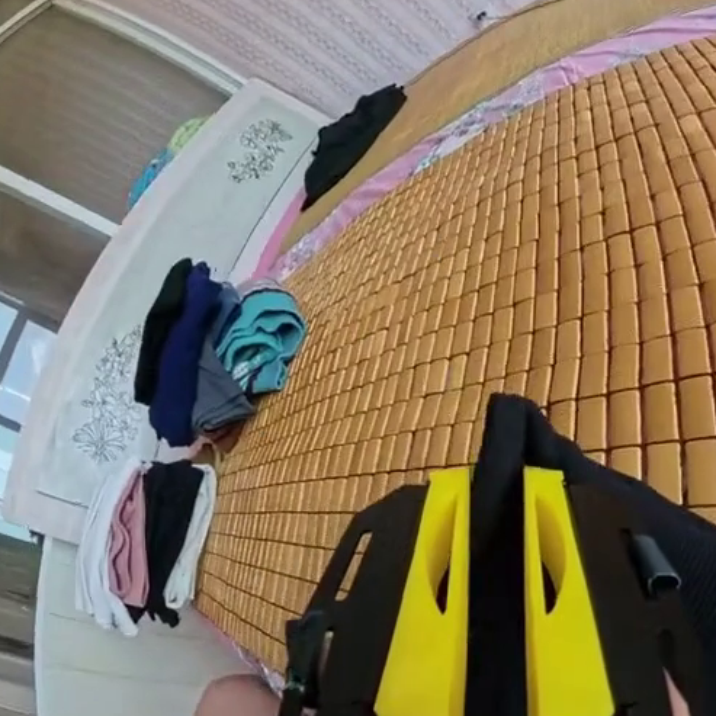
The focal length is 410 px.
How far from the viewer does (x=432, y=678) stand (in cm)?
5.2

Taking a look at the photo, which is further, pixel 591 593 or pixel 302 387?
pixel 302 387

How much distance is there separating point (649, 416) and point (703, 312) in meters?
0.075

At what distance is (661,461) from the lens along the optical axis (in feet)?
0.531

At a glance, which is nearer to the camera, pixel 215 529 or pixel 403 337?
pixel 403 337

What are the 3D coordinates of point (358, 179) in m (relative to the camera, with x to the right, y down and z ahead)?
(-0.022, -0.444, 1.013)

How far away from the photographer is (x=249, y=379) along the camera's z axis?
0.712 m

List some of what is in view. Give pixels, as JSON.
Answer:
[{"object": "white cabinet", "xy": [87, 664]}]

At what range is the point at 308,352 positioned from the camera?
633 millimetres

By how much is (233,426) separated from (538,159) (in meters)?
0.626

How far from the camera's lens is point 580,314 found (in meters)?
0.261

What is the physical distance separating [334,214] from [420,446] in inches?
30.91

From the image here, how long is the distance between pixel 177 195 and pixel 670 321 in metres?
1.424

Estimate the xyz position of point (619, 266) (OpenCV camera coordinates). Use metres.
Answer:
(0.179, -0.076, 0.254)

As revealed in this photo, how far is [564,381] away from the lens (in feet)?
0.793

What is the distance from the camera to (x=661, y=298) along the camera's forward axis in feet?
0.693

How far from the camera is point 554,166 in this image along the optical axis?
1.248 feet

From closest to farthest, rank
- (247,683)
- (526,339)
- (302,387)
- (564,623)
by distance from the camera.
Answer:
(564,623) < (526,339) < (247,683) < (302,387)
